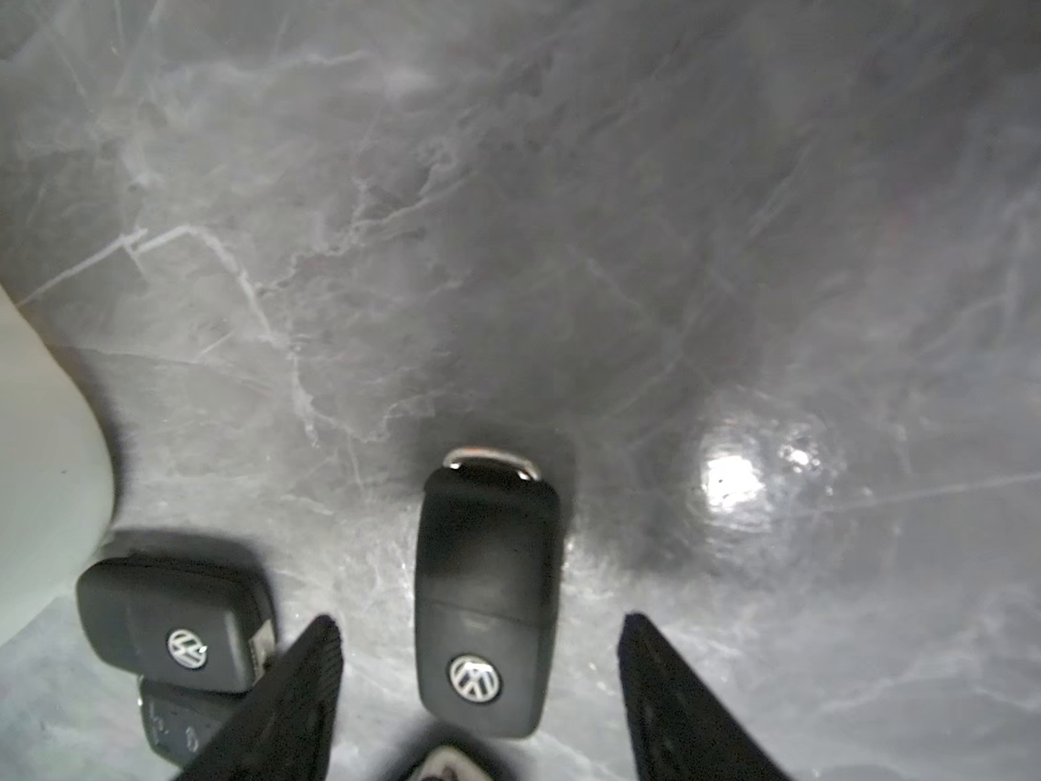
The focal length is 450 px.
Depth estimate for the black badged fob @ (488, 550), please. 3.9in.
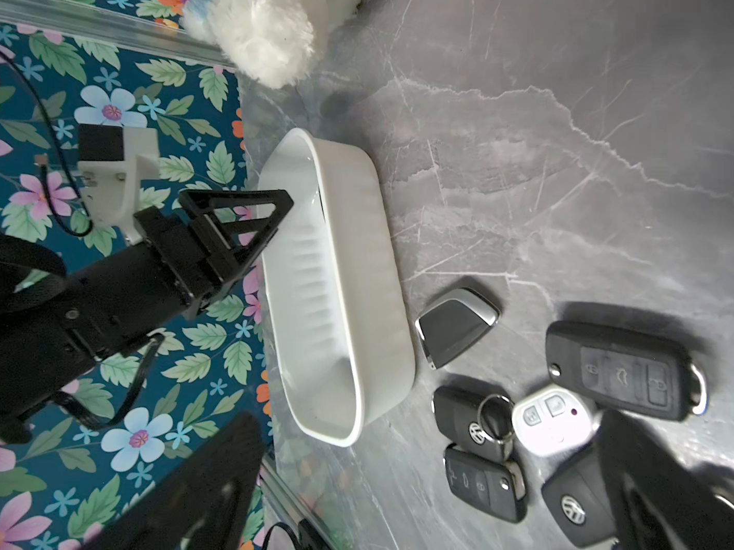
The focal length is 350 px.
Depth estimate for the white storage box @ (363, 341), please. 9.8in.
